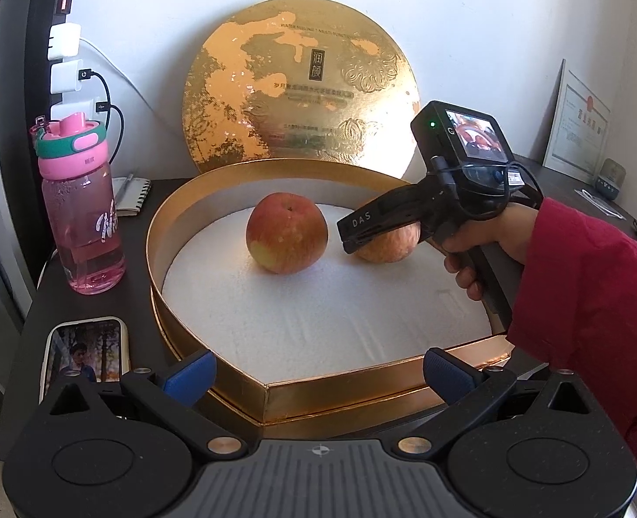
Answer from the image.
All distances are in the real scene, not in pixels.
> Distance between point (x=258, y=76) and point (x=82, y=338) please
38.6 cm
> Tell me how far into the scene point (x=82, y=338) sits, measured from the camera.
22.6 cm
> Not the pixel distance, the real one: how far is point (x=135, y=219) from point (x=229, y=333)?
25.5 cm
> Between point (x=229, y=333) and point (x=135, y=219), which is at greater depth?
point (x=135, y=219)
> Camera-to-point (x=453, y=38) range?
50.5 cm
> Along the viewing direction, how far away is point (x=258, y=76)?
39.9 cm
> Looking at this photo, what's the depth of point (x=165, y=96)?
43.6 cm
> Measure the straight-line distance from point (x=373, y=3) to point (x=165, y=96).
38.4 cm
